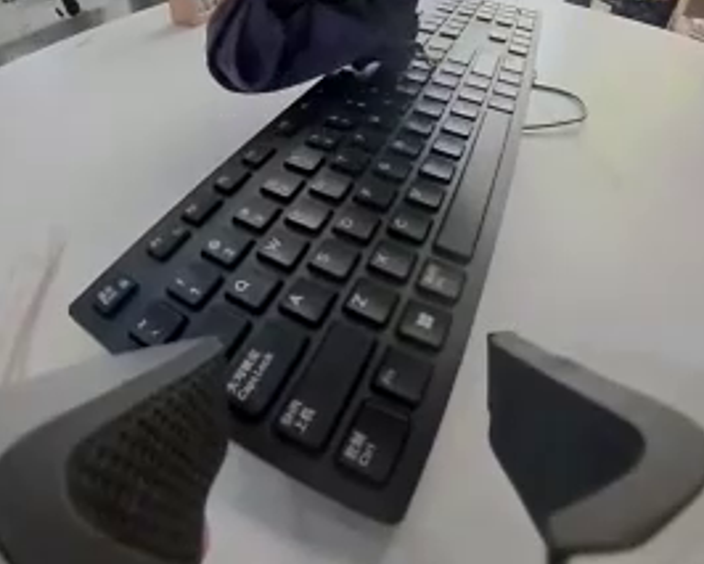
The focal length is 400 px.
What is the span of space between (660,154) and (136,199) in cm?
31.2

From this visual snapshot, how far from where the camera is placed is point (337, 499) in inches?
4.03

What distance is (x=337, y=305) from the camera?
0.431 ft

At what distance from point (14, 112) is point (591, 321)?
41.4 cm

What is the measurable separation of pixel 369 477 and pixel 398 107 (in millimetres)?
173

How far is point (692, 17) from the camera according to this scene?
120.8cm

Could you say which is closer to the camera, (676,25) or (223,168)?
(223,168)

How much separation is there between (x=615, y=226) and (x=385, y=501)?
161 millimetres

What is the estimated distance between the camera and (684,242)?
0.547 ft

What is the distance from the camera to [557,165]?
202 mm

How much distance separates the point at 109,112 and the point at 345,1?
0.188m

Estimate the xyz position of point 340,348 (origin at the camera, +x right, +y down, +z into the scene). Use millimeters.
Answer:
(-3, 19, 121)

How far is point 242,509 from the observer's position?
11.6cm

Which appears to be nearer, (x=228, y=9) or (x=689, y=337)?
(x=689, y=337)

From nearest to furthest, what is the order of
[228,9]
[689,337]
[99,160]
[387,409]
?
[387,409] → [689,337] → [228,9] → [99,160]

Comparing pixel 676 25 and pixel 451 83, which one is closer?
pixel 451 83

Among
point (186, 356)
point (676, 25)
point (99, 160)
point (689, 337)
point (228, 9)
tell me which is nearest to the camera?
point (186, 356)

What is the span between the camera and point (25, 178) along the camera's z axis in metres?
0.205

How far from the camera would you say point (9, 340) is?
0.488 ft

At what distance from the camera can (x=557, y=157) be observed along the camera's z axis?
0.675 feet

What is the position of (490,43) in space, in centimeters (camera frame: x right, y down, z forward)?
(11.1, -18.0, 26.1)

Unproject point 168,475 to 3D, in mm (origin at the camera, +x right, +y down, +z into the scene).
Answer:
(-35, 39, 76)

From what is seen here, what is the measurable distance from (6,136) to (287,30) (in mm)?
233
